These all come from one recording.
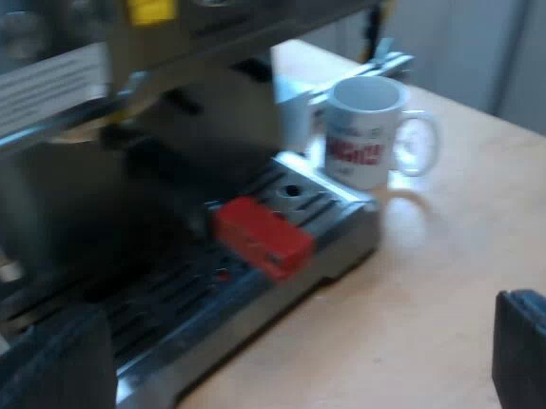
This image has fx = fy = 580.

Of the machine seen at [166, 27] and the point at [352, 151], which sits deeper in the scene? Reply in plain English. Between the machine seen at [166, 27] and the point at [352, 151], the object deeper in the scene is the point at [352, 151].
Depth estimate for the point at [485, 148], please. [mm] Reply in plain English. The camera is separated from the point at [485, 148] by 661mm.
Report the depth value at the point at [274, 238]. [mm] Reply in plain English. From where the picture was taken, the point at [274, 238] is about 254mm away.
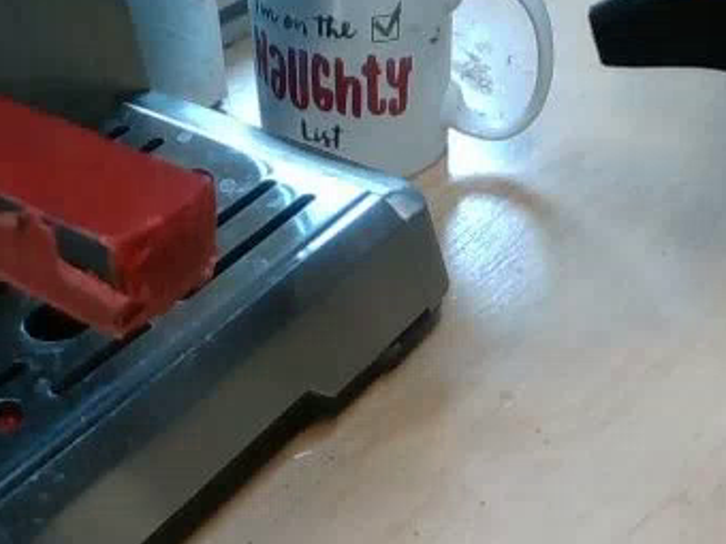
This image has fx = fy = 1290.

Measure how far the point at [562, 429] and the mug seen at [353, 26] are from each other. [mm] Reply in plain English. The distance of the point at [562, 429] from the mug seen at [353, 26] is about 179mm.
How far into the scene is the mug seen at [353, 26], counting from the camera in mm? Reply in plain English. The distance between the lens and the mug seen at [353, 26] is 496mm.
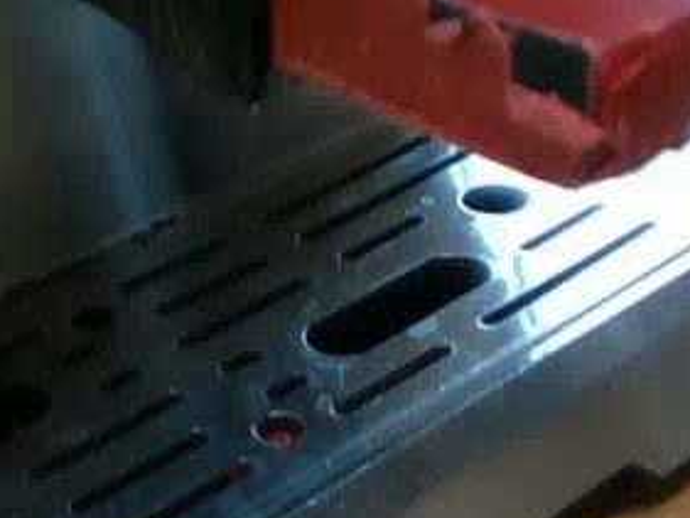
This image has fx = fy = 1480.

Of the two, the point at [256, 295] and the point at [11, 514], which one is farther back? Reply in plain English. Between the point at [256, 295] and the point at [11, 514], the more distant from the lens is the point at [256, 295].
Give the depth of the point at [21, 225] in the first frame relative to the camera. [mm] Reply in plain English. The camera is separated from the point at [21, 225] in the first frame by 396mm.
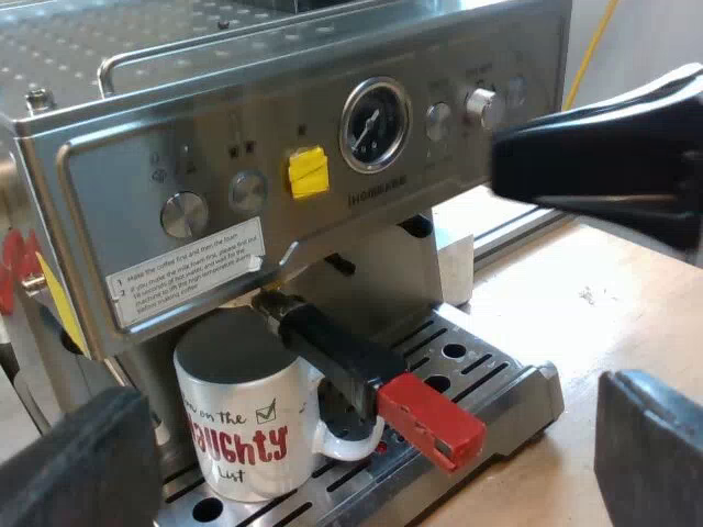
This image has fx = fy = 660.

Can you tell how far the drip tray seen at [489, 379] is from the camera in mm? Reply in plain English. Relative to the camera, the drip tray seen at [489, 379] sits at a depth of 496mm.
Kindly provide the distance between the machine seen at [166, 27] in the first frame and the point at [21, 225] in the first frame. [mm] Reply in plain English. The estimated distance from the point at [21, 225] in the first frame to the machine seen at [166, 27] in the first frame is 191mm.
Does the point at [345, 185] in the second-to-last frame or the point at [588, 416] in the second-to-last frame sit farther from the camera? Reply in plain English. For the point at [345, 185] in the second-to-last frame versus the point at [588, 416] in the second-to-last frame, the deeper object is the point at [345, 185] in the second-to-last frame.
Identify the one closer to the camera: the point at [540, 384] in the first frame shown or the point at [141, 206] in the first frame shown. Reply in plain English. Looking at the point at [540, 384] in the first frame shown and the point at [141, 206] in the first frame shown, what sits nearer the lens is the point at [540, 384] in the first frame shown.
